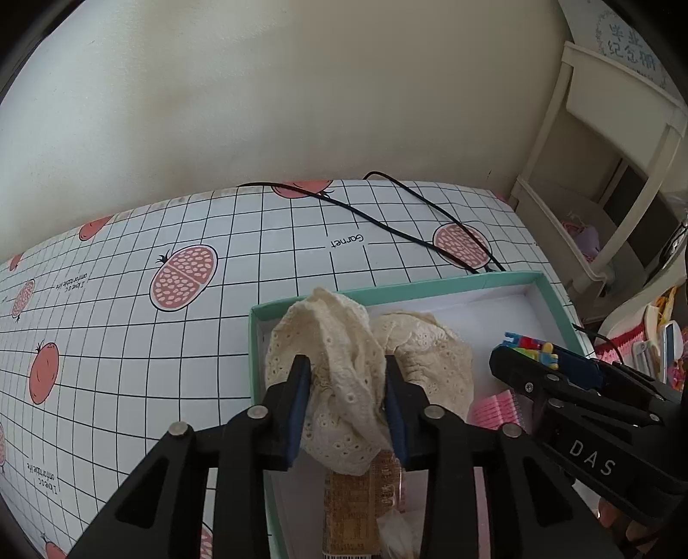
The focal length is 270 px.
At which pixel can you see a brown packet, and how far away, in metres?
[353, 508], 0.093 metres

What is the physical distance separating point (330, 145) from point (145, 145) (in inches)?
10.24

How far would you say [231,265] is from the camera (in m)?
0.203

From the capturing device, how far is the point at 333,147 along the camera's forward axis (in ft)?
1.021

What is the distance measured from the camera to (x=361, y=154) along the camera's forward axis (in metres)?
0.324

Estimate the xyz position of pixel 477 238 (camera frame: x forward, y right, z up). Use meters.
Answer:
(0.246, 0.141, 0.060)

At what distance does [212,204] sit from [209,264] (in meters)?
0.088

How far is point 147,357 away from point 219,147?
0.894 ft

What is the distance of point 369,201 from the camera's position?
263 mm

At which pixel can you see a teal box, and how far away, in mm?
(396, 290), 163 mm

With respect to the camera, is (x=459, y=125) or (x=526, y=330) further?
(x=459, y=125)

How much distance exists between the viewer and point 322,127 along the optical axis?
0.285 m

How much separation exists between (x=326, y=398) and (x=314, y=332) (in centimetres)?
3.0

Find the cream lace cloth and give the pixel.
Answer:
(344, 366)

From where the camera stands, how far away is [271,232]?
0.227 metres

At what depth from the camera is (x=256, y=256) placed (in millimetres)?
210

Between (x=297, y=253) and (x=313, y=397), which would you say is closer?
(x=313, y=397)

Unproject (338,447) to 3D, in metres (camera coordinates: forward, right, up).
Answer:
(0.097, -0.002, -0.063)

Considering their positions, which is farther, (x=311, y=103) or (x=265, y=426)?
(x=311, y=103)

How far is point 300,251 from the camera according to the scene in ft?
0.707
